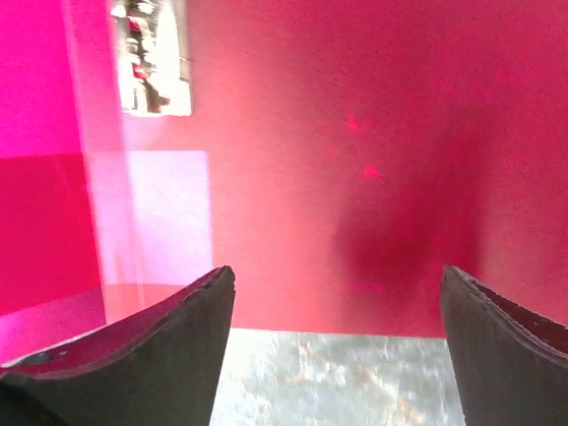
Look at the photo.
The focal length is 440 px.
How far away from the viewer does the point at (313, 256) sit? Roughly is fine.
0.22 m
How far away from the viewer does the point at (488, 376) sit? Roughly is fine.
0.10 m
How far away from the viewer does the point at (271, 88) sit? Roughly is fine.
0.22 m
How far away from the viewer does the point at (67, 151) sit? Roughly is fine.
0.23 m
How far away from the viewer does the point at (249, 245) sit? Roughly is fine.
0.23 m
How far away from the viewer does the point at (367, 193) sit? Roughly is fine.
0.21 m
